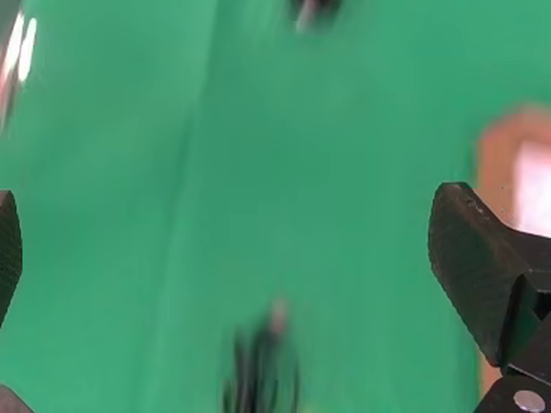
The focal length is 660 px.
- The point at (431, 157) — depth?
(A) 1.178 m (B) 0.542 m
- (B) 0.542 m
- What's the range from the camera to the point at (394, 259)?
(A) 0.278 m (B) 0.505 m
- (B) 0.505 m
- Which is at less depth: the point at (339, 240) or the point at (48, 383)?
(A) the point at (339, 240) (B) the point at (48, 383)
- (B) the point at (48, 383)
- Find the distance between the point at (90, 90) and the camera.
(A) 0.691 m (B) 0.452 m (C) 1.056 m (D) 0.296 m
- (B) 0.452 m
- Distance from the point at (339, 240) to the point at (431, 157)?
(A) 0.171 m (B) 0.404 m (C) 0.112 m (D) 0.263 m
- (C) 0.112 m
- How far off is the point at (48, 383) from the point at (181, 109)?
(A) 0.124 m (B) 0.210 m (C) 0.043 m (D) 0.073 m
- (B) 0.210 m
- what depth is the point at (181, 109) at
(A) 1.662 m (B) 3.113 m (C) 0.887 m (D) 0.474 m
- (D) 0.474 m
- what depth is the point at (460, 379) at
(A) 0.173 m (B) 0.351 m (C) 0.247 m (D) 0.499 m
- (D) 0.499 m
